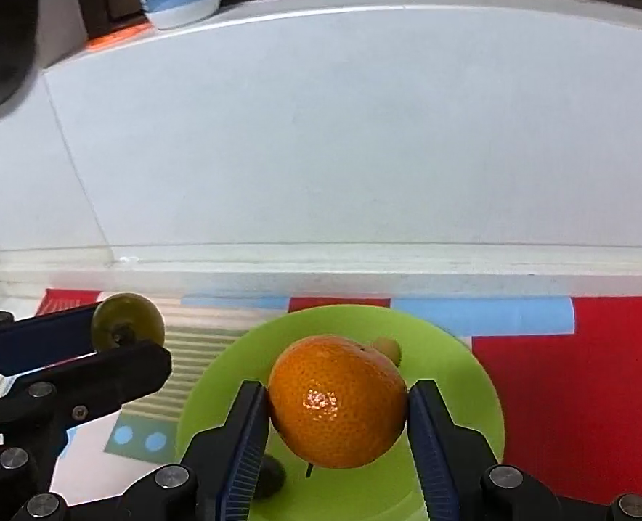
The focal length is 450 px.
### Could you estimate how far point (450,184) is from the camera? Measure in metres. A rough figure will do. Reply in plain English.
Point (450,184) is at a depth of 0.31 metres.

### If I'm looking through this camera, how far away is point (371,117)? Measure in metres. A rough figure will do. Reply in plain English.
The estimated depth of point (371,117) from the camera is 0.29 metres.

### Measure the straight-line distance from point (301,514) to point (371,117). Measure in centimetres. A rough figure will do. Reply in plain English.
As the crow flies, point (301,514) to point (371,117) is 26 centimetres.

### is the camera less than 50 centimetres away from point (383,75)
Yes.

